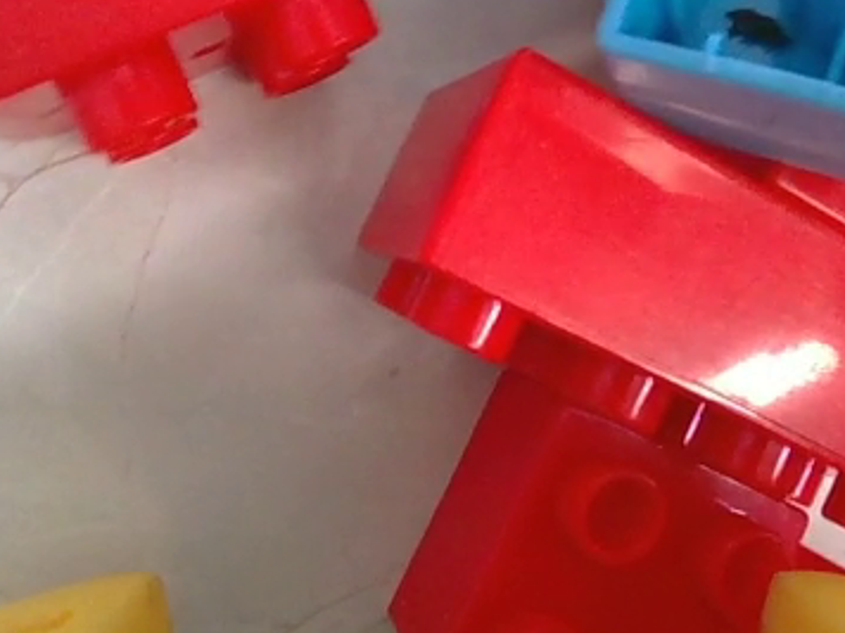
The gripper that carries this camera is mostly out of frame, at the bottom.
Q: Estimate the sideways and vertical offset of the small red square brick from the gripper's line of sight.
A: Right: 1.3 centimeters, up: 0.3 centimeters.
